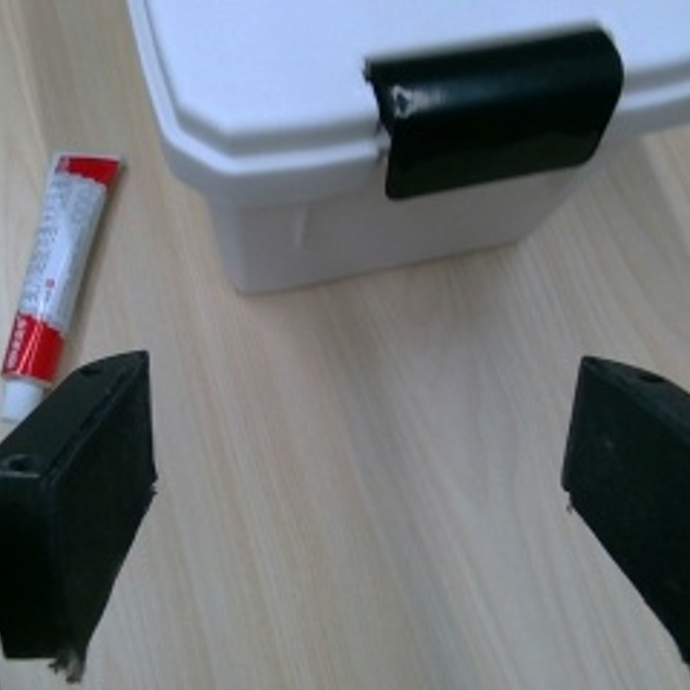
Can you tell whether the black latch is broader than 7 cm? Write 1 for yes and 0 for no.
0

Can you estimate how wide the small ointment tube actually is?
2.2 cm

